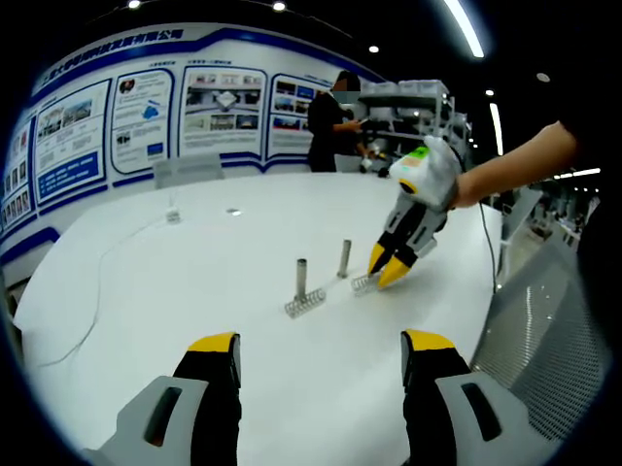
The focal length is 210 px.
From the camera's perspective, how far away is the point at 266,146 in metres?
2.181

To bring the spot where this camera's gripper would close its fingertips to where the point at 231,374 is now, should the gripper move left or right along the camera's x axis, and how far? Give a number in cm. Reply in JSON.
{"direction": "left", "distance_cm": 3.9}

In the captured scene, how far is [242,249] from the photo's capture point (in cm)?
35.6

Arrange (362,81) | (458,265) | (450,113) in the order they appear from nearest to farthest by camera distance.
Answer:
(458,265), (450,113), (362,81)

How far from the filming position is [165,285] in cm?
23.6

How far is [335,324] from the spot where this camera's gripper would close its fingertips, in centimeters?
11.3

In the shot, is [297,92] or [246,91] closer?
[246,91]

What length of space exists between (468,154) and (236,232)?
4170 millimetres

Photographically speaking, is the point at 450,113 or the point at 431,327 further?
the point at 450,113

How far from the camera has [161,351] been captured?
14.4cm

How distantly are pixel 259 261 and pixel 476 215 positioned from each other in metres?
1.034

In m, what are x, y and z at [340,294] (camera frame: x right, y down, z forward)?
(0.032, 0.076, 0.269)

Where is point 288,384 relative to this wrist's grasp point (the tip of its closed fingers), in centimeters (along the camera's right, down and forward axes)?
(-2.9, 7.1, 3.1)

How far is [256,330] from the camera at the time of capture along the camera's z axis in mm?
201

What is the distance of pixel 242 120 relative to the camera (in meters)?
1.867

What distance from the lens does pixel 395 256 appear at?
0.258 m

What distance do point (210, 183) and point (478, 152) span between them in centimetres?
424.9

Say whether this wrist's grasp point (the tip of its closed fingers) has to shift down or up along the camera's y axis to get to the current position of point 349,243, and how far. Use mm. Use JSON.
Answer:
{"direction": "up", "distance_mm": 51}

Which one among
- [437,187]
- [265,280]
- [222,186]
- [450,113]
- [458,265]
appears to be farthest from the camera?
[450,113]

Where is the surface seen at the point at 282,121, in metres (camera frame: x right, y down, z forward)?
(-0.412, -1.383, 2.151)

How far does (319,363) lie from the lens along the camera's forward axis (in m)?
0.171

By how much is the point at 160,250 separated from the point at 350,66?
338.9cm

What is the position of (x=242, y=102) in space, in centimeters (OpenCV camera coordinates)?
(-80.2, -146.1, 176.3)

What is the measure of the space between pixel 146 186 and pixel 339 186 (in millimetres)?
1919

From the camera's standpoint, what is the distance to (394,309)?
24.5 cm

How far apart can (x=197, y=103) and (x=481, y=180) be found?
2.284 m

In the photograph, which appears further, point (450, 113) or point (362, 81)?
point (362, 81)
